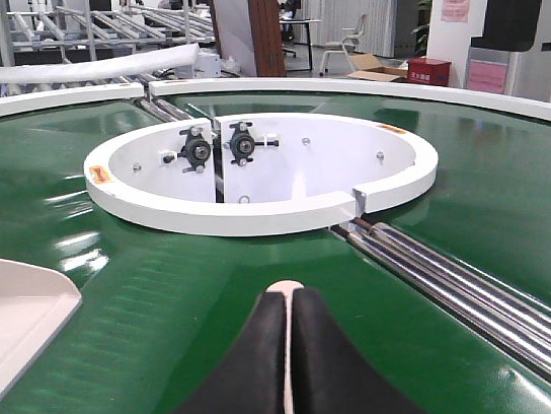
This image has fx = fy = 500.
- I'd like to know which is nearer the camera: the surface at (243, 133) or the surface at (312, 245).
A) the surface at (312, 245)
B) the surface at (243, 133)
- A
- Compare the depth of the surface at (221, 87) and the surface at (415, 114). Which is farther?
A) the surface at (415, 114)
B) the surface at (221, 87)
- B
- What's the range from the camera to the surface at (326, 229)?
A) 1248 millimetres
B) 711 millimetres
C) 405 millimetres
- B
